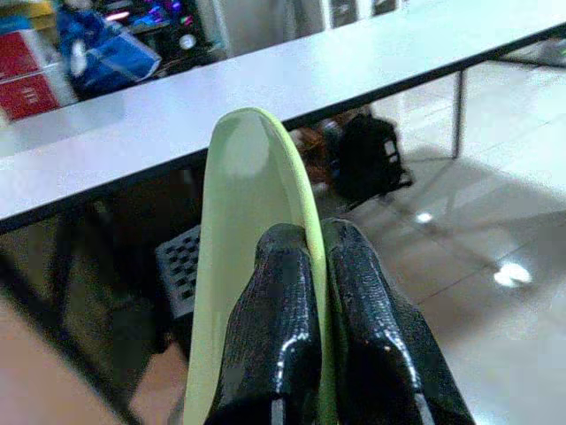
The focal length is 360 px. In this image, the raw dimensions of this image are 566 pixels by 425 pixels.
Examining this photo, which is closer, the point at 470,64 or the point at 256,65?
the point at 470,64

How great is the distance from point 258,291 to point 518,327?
3.484ft

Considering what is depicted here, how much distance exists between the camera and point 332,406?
65mm

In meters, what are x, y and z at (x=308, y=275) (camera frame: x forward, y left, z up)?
(0.069, -0.005, -0.013)

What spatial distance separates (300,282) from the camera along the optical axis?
0.066 meters

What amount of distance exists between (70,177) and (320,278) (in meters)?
0.533

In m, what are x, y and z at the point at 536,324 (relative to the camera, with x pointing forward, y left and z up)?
(0.892, -0.634, -0.295)

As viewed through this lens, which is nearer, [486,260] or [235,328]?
[235,328]

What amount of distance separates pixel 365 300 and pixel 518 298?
3.657 feet

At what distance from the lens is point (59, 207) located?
17.69 inches

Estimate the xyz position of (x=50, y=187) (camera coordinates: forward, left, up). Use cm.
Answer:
(48.4, 32.0, 2.7)

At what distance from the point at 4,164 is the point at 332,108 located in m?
0.582

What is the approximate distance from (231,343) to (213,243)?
0.512ft

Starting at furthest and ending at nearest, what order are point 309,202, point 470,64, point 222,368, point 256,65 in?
point 256,65, point 470,64, point 309,202, point 222,368

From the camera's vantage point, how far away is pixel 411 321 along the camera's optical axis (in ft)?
0.202

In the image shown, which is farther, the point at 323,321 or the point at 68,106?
the point at 68,106

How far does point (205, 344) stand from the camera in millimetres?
215

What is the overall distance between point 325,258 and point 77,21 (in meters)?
1.290

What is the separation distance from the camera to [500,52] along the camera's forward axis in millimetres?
641

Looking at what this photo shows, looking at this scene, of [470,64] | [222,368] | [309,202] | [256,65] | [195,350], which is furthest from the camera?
[256,65]

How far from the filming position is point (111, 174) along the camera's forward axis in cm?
47.8

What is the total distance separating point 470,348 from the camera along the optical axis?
879 millimetres

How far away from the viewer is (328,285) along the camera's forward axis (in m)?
0.073
